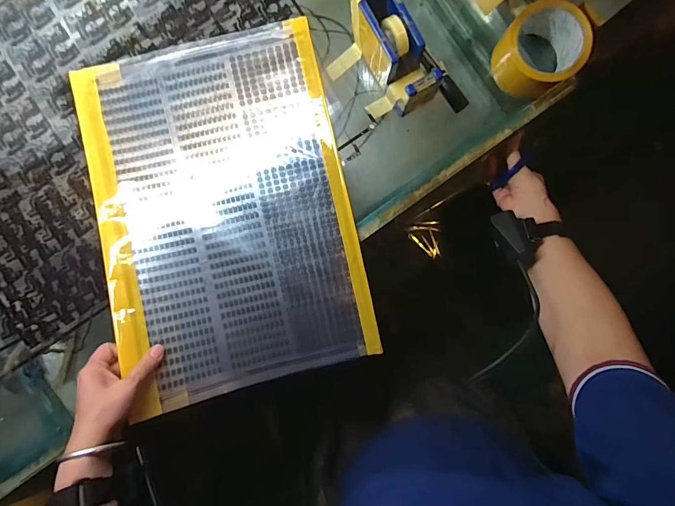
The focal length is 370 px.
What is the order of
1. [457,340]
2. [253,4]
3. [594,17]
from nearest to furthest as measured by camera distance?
[594,17] → [253,4] → [457,340]

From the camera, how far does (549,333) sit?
41.1cm

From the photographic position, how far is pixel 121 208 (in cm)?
49.4

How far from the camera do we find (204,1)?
1.605 feet

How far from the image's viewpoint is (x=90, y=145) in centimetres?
49.7

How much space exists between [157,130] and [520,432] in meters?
0.683

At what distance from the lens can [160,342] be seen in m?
0.481

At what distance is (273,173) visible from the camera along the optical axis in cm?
49.2

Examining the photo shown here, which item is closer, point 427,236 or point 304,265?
point 304,265

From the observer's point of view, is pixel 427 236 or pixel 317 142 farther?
pixel 427 236

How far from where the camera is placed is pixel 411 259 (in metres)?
1.330

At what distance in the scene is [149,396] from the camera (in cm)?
45.6

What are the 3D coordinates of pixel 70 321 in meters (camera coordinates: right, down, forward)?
(-0.366, 0.094, 0.520)

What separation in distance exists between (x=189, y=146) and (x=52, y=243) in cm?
23.2

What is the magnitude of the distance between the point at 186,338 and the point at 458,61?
25.19 inches

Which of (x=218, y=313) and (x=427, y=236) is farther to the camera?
(x=427, y=236)

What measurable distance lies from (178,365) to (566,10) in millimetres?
652

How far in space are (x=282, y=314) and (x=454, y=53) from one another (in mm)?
548

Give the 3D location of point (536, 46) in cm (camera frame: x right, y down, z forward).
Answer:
(27.5, -28.6, 49.0)

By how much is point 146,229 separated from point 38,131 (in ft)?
0.668

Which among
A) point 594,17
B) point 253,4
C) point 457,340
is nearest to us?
point 594,17

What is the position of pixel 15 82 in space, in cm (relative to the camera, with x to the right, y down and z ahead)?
(-43.7, -23.1, 51.0)

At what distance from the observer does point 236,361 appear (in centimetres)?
50.3
